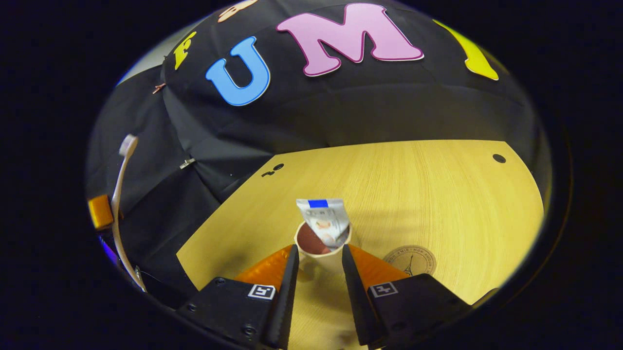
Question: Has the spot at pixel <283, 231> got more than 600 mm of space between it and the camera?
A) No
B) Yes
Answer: A

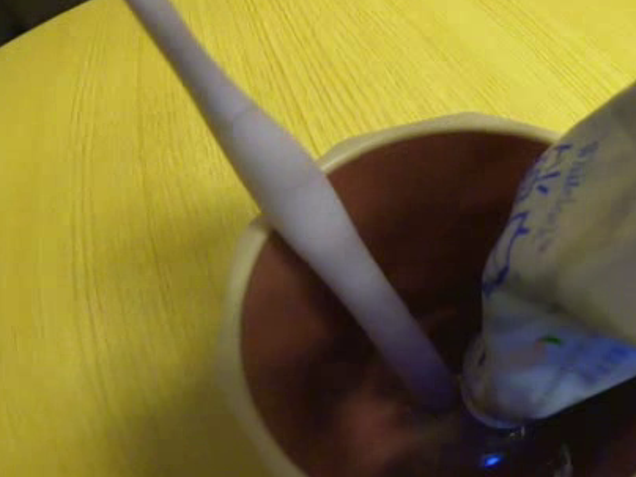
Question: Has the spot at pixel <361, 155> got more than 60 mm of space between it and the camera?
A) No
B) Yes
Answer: B

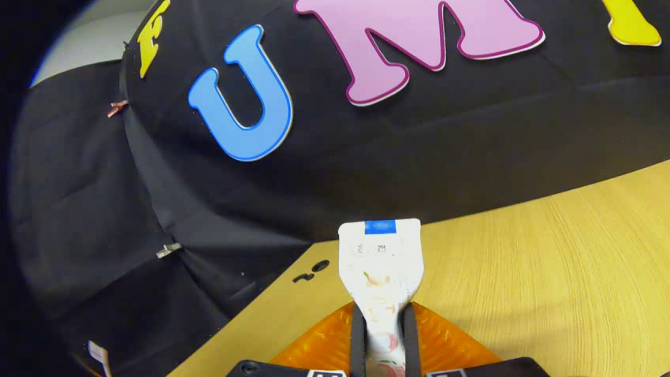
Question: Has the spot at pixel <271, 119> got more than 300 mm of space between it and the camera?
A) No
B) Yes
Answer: B

